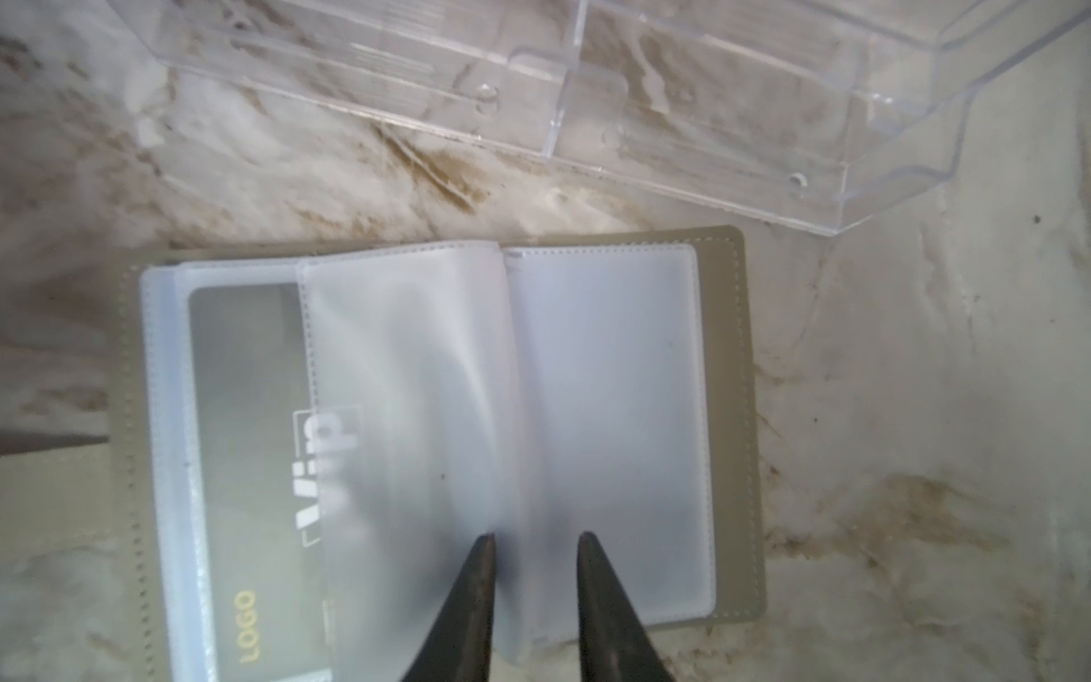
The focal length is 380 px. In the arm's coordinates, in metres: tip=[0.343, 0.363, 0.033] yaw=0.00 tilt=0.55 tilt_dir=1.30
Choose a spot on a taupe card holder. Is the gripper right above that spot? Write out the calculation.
Taupe card holder: at (726, 414)
Going straight down, the gripper lands at: (535, 543)
Error right in the picture ≈ 0.060 m
Error up in the picture ≈ 0.031 m
Picture right, in the arm's axes = (cos(yaw), sin(yaw)) = (cos(0.00), sin(0.00)) = (1.000, 0.000)
Picture up, in the arm's axes = (-sin(yaw), cos(yaw)) = (0.000, 1.000)
Move = error right * picture right + error up * picture up = 0.060 * (1.000, 0.000) + 0.031 * (0.000, 1.000) = (0.060, 0.031) m
New position = tip + move = (0.343, 0.363) + (0.060, 0.031) = (0.403, 0.394) m
Length of the move = sqrt(0.060^2 + 0.031^2) = 0.068 m
Lined up (within 0.02 m)? 0.068 >= 0.02, so no
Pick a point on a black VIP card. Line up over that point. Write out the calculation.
Black VIP card: at (253, 472)
Going straight down, the gripper lands at: (535, 543)
Error right in the picture ≈ -0.071 m
Error up in the picture ≈ 0.019 m
Picture right, in the arm's axes = (cos(yaw), sin(yaw)) = (cos(0.00), sin(0.00)) = (1.000, 0.000)
Picture up, in the arm's axes = (-sin(yaw), cos(yaw)) = (0.000, 1.000)
Move = error right * picture right + error up * picture up = -0.071 * (1.000, 0.000) + 0.019 * (0.000, 1.000) = (-0.071, 0.019) m
New position = tip + move = (0.343, 0.363) + (-0.071, 0.019) = (0.272, 0.382) m
Length of the move = sqrt((-0.071)^2 + 0.019^2) = 0.073 m
Lined up already (within 0.02 m)? 0.073 >= 0.02, so no
